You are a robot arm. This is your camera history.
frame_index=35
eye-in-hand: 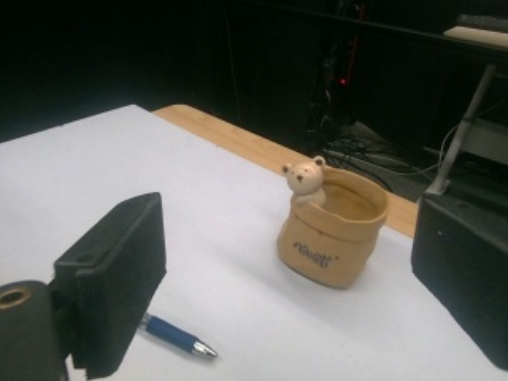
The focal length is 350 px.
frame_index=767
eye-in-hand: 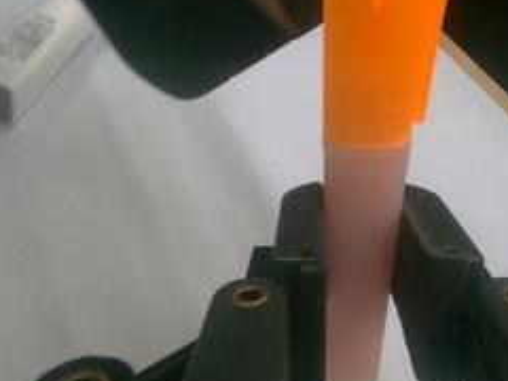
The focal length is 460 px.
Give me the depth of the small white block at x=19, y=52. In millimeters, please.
Approx. 197 millimeters
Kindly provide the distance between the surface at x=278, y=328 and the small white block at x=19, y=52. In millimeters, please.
Approx. 183 millimeters
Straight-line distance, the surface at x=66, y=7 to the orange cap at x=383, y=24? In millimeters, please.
Approx. 200 millimeters
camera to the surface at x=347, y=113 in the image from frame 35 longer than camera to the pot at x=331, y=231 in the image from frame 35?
Yes
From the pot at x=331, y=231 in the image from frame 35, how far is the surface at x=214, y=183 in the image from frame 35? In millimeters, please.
Approx. 189 millimeters
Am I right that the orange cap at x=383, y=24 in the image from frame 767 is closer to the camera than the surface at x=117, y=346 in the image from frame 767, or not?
Yes
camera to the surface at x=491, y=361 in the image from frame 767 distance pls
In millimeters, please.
Approx. 63 millimeters
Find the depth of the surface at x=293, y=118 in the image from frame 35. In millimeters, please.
Approx. 1587 millimeters
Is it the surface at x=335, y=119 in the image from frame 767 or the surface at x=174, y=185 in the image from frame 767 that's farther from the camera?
The surface at x=174, y=185 in the image from frame 767
